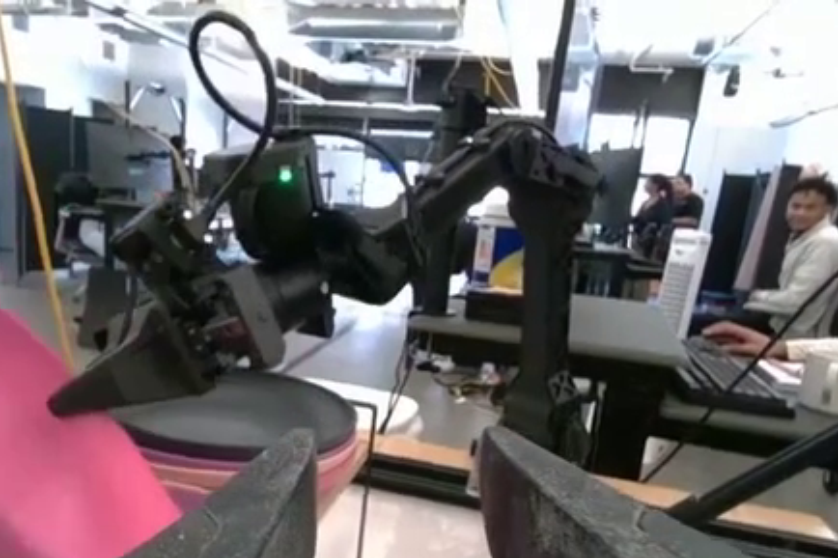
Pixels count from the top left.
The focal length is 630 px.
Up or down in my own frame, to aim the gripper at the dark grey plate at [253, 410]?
For pointing at the dark grey plate at [253, 410], the required vertical shift in the gripper's frame is down.
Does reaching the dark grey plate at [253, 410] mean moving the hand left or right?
The lateral correction needed for the dark grey plate at [253, 410] is to the left.
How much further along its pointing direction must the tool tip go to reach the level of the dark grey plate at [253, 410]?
For the fingertips to be even with the dark grey plate at [253, 410], the arm must advance 34.8 cm.
